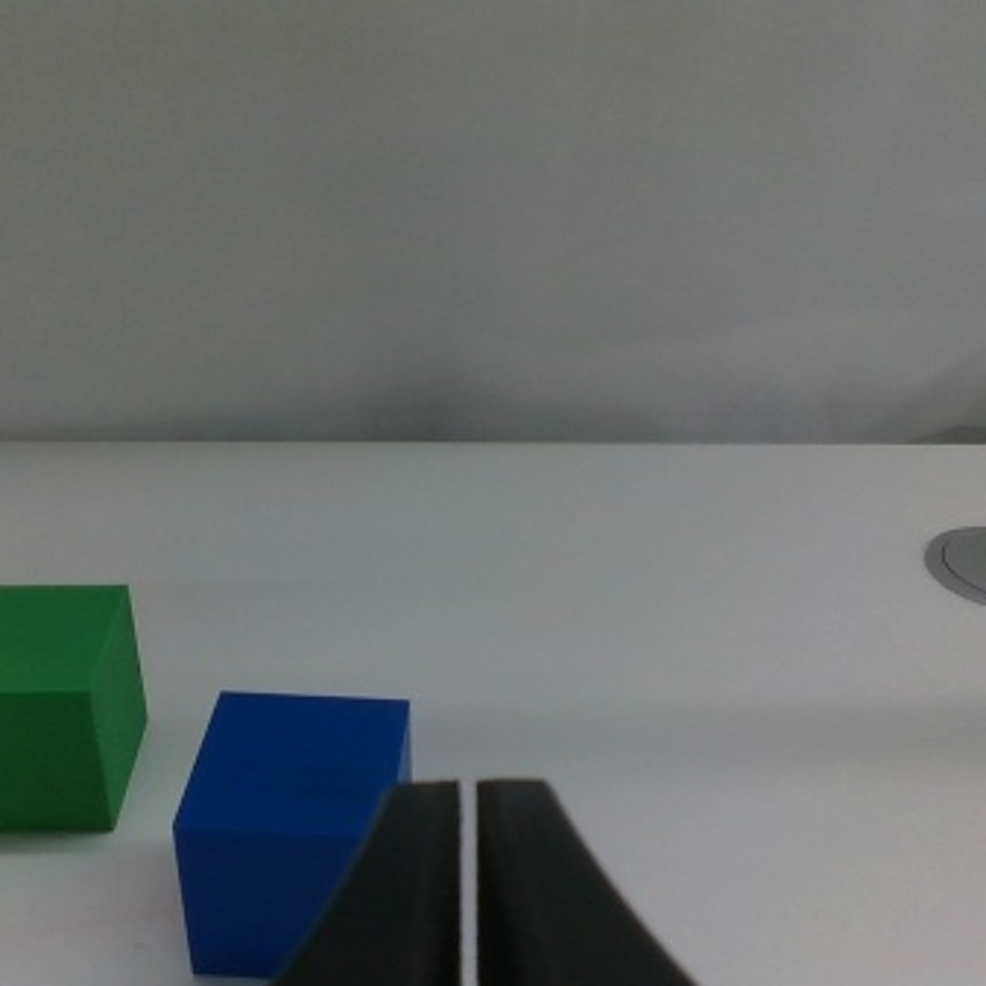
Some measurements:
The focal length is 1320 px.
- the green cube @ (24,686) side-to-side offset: left 11.2 cm
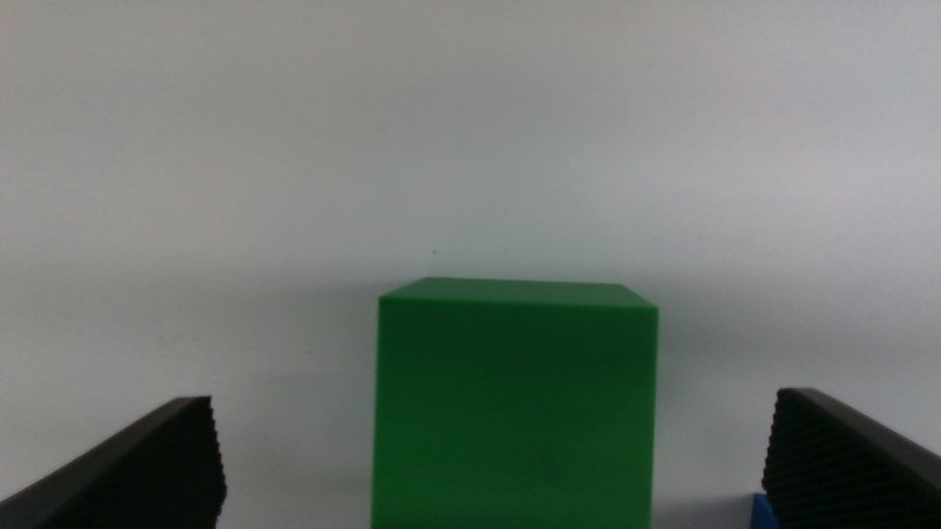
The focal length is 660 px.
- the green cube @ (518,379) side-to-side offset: right 0.2 cm
